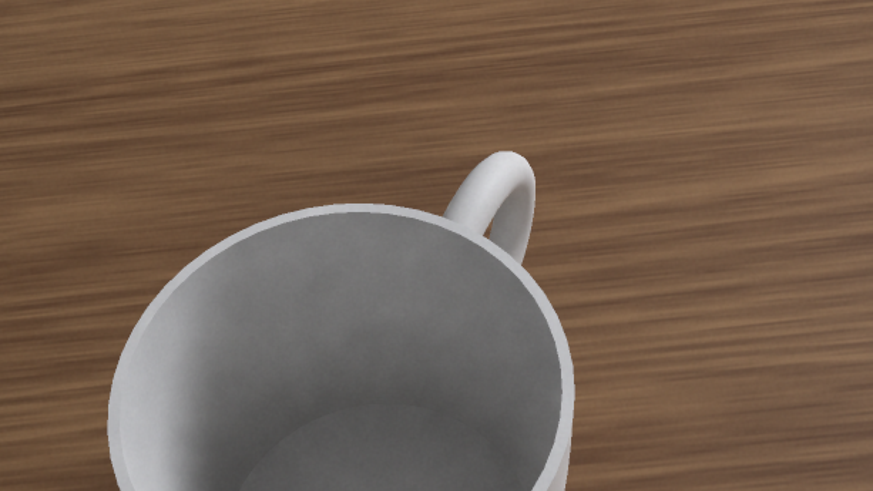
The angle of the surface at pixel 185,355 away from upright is 2°.
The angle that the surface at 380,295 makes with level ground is 87°.
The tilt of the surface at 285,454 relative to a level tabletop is 0°.
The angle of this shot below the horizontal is 53°.
